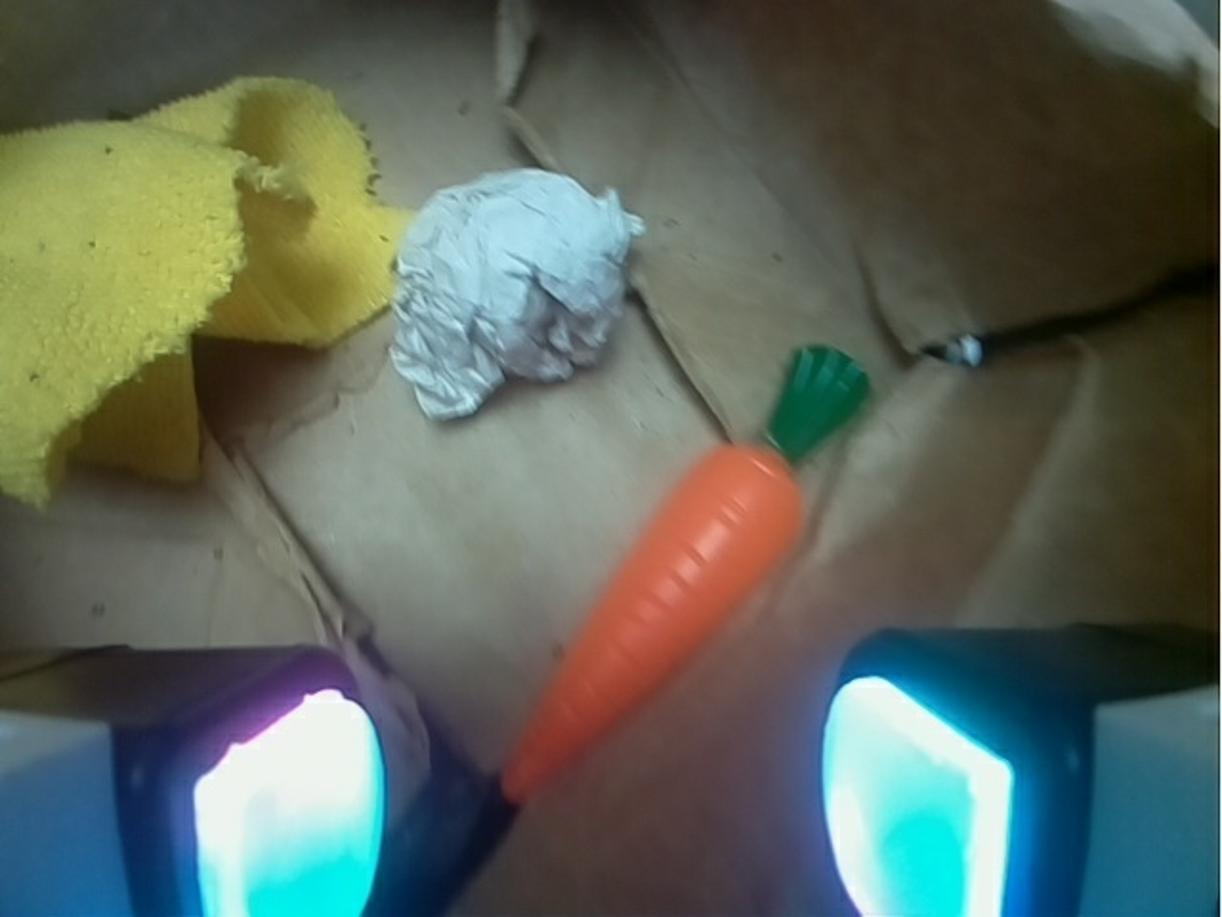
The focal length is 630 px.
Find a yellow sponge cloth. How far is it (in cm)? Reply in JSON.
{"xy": [153, 270], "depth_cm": 10.4}
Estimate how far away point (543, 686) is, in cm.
15.1
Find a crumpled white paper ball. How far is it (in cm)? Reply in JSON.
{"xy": [514, 285], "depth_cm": 12.3}
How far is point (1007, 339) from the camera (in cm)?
14.7
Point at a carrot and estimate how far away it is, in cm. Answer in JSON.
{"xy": [676, 585], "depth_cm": 15.0}
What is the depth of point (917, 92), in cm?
13.7
